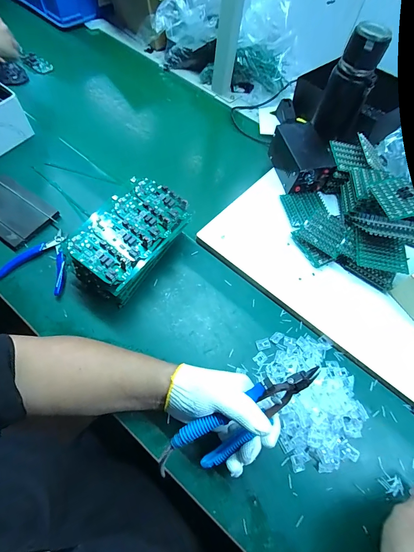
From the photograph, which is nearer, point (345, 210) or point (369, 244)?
point (369, 244)

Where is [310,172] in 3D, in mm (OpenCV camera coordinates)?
(205, -205, 587)

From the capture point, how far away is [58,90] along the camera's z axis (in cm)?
79.1

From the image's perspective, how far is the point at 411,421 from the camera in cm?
44.1

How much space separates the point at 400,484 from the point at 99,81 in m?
1.083

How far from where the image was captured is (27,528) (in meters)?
0.223

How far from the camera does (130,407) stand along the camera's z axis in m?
0.385

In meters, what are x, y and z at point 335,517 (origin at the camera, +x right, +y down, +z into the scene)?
(0.166, 0.313, 0.381)

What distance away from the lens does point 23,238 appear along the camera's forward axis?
511 millimetres

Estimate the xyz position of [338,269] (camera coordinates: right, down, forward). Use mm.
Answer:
(242, -13, 542)

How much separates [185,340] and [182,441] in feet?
0.522

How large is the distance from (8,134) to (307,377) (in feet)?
2.300

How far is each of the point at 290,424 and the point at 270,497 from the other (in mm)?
93

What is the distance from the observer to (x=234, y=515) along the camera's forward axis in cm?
37.1

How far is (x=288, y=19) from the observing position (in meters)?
0.833

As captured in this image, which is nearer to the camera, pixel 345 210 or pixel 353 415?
pixel 353 415

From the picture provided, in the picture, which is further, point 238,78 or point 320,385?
point 238,78

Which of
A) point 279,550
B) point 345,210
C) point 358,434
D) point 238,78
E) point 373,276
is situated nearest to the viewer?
point 279,550

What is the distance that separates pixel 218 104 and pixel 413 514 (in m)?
0.916

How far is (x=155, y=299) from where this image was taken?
1.623 feet

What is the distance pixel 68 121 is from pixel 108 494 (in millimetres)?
898

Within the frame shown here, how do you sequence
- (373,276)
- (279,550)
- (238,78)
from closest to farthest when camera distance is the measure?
(279,550)
(373,276)
(238,78)

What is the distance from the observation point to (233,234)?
557mm
